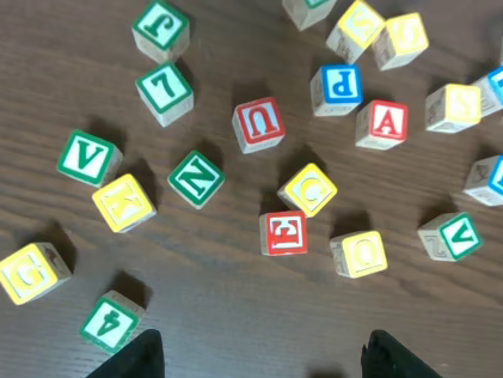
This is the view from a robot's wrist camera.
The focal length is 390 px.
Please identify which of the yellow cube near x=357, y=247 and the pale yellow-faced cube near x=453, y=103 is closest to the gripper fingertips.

The yellow cube.

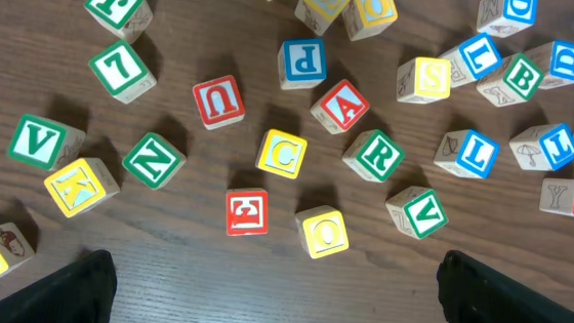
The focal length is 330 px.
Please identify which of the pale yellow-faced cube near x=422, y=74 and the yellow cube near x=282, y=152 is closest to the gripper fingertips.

The yellow cube.

